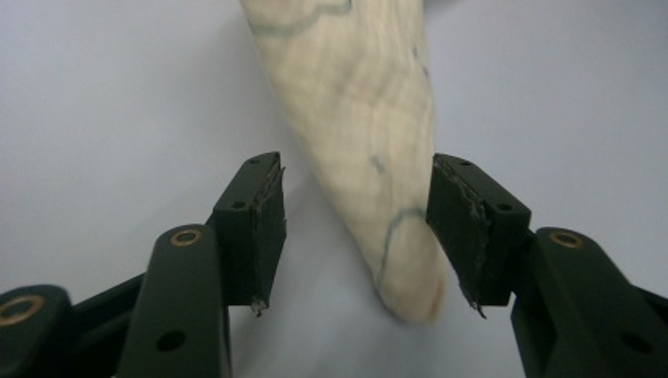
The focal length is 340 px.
Q1. Which is closer to where the photo was taken from, the cloth near column 363, row 142 or the surface at column 590, row 233?
[a] the surface at column 590, row 233
[b] the cloth near column 363, row 142
A1. b

Q2. Camera distance of the surface at column 185, row 41?
[a] 3.3 inches
[b] 5.6 inches
A2. b

Q3. What is the distance between the cloth near column 363, row 142 and the surface at column 185, row 41, measured point to point?
[a] 3.8 inches
[b] 7.7 inches
[c] 15.6 inches
[d] 1.9 inches
A3. a

